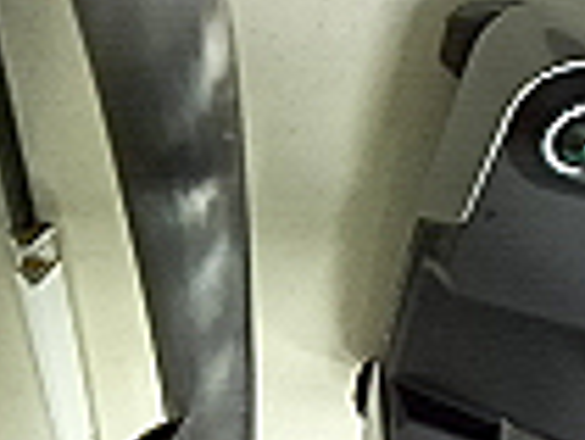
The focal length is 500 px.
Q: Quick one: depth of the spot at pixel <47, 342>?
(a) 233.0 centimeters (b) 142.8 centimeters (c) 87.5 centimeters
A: (c)
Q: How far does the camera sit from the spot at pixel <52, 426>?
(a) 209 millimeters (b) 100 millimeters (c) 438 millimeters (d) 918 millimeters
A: (d)
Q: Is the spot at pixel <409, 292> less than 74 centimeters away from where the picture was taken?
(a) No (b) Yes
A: (b)
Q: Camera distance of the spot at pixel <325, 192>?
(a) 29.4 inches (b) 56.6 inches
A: (a)
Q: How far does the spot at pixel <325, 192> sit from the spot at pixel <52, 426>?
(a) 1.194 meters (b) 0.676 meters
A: (b)
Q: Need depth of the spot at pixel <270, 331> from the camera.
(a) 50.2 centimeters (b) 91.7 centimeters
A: (b)
